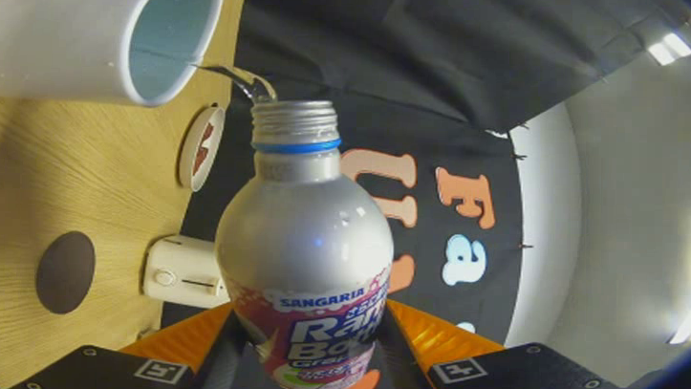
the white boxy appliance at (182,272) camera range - 448 mm.
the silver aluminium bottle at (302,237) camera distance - 93 mm.
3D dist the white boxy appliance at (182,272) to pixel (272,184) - 451 mm.
